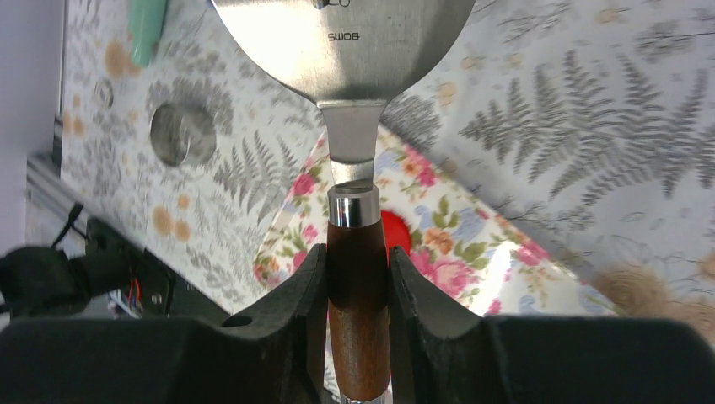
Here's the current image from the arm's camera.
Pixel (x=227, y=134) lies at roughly 40.1 centimeters from the camera.
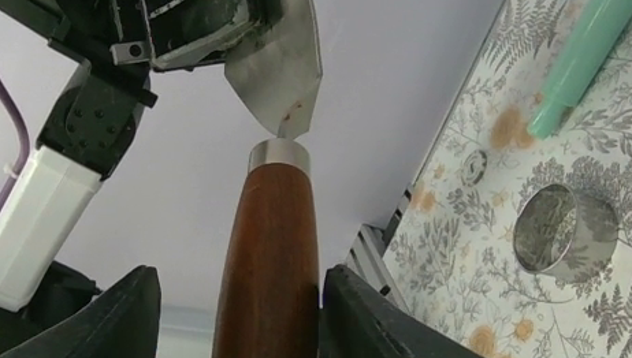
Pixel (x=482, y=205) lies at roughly 61.8 centimeters from the camera.
